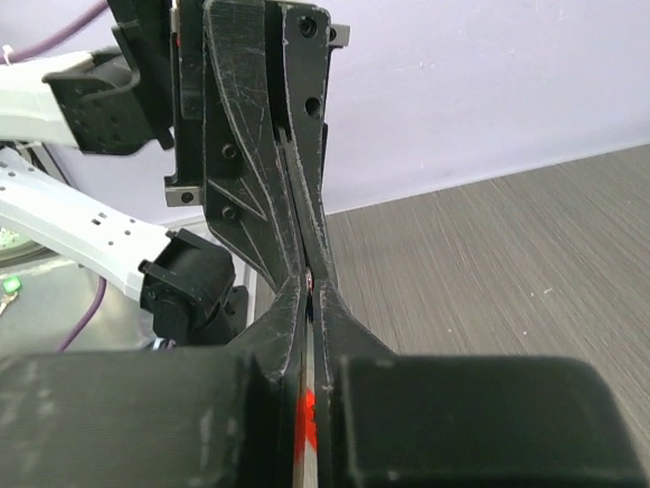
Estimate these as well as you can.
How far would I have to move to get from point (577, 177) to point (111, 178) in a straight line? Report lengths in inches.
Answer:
Just about 27.8in.
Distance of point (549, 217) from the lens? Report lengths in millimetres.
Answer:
569mm, roughly.
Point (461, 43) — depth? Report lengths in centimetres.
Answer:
Maybe 60.5cm.
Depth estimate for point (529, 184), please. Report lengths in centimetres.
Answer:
Around 63.5cm.
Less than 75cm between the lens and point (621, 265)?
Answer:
Yes.
